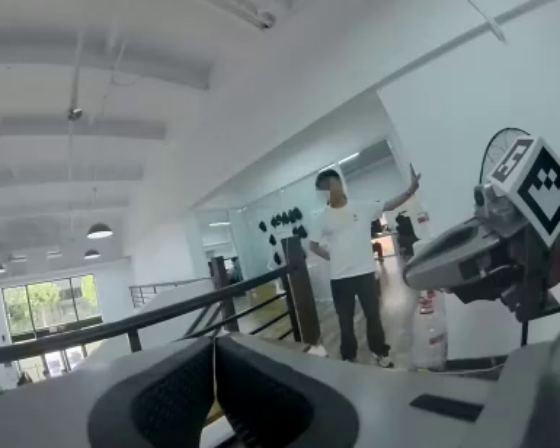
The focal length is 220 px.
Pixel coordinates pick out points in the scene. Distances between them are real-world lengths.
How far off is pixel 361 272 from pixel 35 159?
5163 mm

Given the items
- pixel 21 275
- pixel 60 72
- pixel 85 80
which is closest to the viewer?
pixel 60 72

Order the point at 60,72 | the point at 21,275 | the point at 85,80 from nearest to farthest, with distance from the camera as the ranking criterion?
the point at 60,72 → the point at 85,80 → the point at 21,275

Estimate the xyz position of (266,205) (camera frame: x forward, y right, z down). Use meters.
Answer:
(4.975, -0.281, -0.409)

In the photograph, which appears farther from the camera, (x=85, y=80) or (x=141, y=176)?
(x=141, y=176)

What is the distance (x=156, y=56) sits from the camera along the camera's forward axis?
6.620ft

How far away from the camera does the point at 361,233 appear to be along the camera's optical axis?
1877 millimetres

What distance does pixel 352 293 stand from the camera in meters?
1.907

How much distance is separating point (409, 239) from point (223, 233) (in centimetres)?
462.6

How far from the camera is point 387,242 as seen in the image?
228.53 inches

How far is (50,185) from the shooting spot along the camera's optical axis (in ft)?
9.573

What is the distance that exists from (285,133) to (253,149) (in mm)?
451

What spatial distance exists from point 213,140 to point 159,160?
5.909ft

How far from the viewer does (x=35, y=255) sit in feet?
11.212

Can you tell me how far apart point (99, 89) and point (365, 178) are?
436.8 cm

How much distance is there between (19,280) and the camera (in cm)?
300.1

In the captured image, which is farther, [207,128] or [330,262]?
[207,128]

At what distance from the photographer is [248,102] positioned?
7.902 ft

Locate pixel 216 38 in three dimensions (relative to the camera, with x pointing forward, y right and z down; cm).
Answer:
(218.6, -62.2, -230.9)

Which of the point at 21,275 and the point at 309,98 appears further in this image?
the point at 21,275

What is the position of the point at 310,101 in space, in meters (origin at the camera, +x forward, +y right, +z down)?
(1.972, 0.329, -1.132)

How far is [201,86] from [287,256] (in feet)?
8.363

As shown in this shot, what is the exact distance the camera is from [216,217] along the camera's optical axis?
4.922 m
